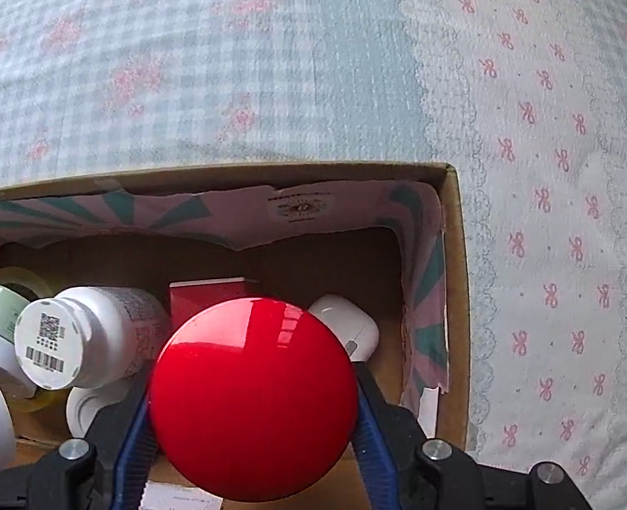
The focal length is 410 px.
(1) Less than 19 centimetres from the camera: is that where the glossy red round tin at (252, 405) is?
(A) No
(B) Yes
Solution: B
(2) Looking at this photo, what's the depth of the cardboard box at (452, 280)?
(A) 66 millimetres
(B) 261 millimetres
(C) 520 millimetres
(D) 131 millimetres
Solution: D
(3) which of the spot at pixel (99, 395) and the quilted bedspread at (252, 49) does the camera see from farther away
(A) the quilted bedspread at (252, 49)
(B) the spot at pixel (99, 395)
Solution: A
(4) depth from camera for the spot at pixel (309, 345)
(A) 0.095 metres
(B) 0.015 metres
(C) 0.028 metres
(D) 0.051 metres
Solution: A
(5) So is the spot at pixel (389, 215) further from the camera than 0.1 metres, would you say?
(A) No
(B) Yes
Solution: B
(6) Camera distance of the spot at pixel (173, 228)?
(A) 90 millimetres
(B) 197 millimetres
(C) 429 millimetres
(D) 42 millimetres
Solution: B
